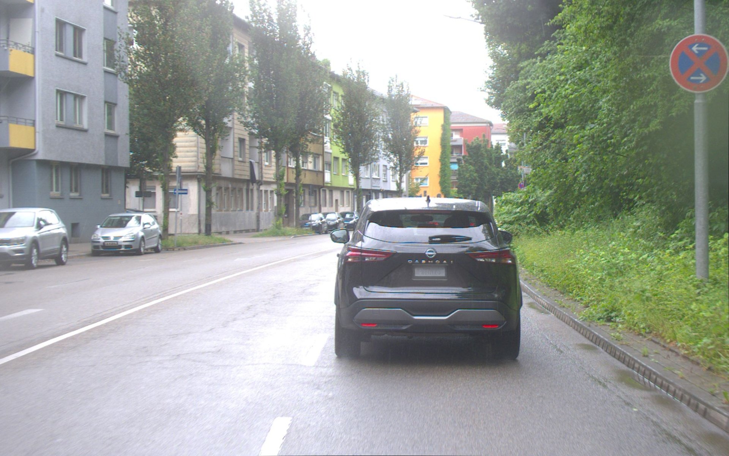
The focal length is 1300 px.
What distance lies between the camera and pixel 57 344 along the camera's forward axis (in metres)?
14.0

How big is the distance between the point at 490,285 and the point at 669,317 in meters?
2.72

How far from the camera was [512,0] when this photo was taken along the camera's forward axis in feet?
150

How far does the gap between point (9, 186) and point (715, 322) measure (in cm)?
3979

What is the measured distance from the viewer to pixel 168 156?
6198 cm

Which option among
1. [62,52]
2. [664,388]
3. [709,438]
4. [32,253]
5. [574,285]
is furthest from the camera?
[62,52]

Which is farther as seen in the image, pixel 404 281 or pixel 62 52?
pixel 62 52

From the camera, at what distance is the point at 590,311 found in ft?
56.0

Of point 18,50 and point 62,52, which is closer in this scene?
point 18,50

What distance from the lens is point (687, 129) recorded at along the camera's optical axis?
72.1 feet

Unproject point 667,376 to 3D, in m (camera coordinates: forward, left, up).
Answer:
(11.41, -2.68, -1.34)

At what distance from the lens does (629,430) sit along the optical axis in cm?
910

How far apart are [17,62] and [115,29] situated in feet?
32.6

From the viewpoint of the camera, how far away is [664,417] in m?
9.67

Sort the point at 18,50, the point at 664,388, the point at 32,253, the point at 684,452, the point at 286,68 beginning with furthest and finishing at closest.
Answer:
the point at 286,68
the point at 18,50
the point at 32,253
the point at 664,388
the point at 684,452

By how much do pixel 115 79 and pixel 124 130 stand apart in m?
2.55

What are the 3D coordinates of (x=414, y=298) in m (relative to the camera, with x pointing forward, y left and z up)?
(11.62, -0.46, -0.67)

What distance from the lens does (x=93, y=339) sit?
1462 centimetres

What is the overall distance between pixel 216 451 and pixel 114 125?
48.3 m

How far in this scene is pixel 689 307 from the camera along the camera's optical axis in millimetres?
12950

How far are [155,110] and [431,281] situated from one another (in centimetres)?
4110

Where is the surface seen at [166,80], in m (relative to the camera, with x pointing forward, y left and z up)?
(51.40, 7.73, 5.62)

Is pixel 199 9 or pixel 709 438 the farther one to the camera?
pixel 199 9
